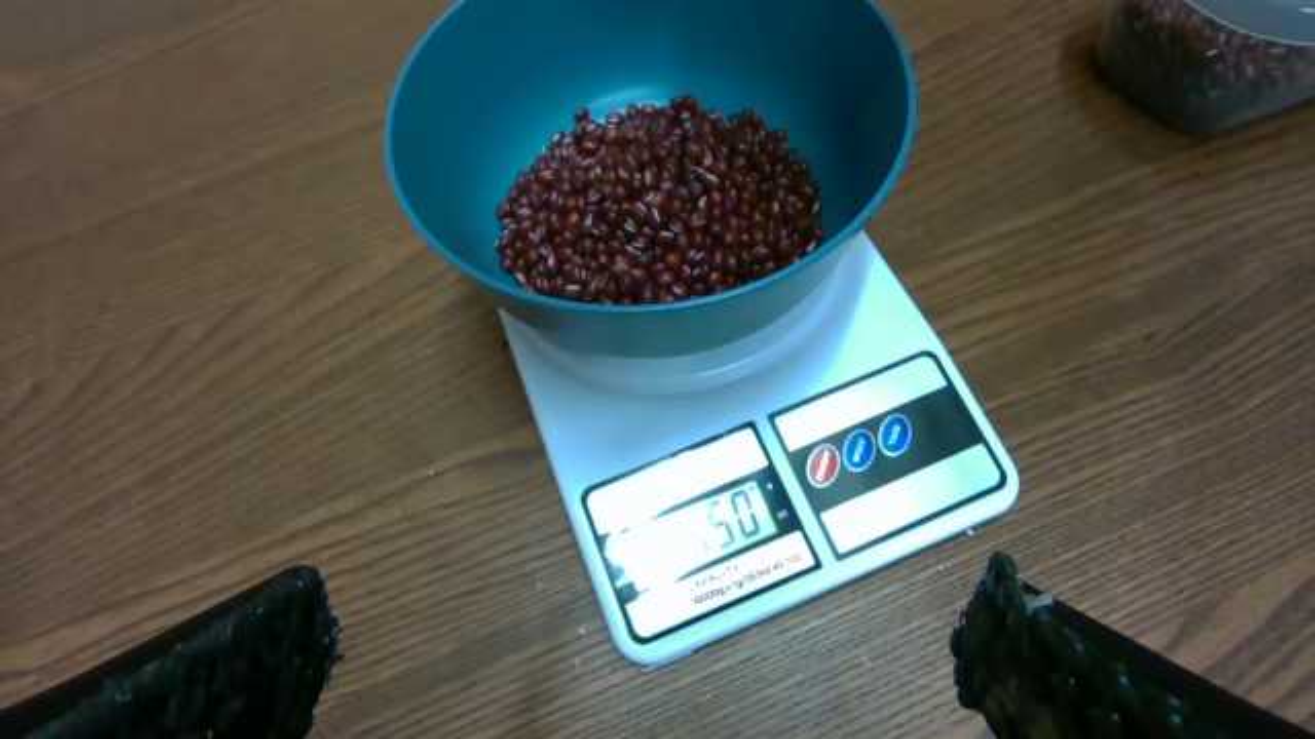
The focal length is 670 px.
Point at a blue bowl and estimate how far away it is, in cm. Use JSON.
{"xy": [518, 60], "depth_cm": 26.1}
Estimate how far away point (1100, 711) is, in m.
0.07
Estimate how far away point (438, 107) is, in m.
0.24
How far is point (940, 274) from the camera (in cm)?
28.9
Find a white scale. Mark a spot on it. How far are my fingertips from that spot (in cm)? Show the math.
Where the fingertips would meet: at (654, 607), depth ≈ 9.5 cm
White scale: at (769, 460), depth ≈ 23.7 cm
Forward = object depth − fingertip depth = 23.7 − 9.5 = 14.2 cm
Right of the fingertips ≈ 3.9 cm
Down from the fingertips ≈ -0.2 cm
Total distance = √(forward² + right² + down²) = √(14.2² + 3.9² + (-0.2)²) = 14.7 cm
